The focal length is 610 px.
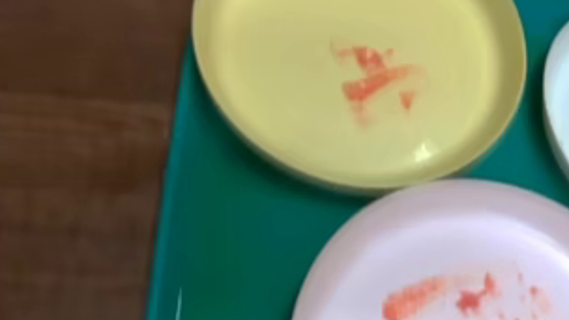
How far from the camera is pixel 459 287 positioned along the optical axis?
28.7cm

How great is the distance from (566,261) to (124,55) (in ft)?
0.856

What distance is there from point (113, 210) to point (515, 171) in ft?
0.698

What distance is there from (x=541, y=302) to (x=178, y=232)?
181 mm

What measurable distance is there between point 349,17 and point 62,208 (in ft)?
0.599

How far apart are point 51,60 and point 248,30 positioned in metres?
0.106

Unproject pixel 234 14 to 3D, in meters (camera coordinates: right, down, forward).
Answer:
(-0.026, -0.080, 0.341)

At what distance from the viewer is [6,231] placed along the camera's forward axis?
30.3cm

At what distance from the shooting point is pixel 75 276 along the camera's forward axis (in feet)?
0.963

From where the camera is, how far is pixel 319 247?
0.301 metres

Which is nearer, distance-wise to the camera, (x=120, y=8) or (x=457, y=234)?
(x=457, y=234)

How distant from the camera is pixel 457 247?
0.293 metres

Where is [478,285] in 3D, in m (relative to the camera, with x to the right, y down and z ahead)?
(0.095, 0.062, 0.287)

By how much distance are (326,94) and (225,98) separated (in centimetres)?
5.4

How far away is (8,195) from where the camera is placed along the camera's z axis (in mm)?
311

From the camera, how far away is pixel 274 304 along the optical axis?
0.947 ft

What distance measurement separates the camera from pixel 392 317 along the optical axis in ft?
0.915

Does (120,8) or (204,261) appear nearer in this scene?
(204,261)

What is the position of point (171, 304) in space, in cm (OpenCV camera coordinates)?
(-5.0, 6.6, 28.4)

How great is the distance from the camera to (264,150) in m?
0.298
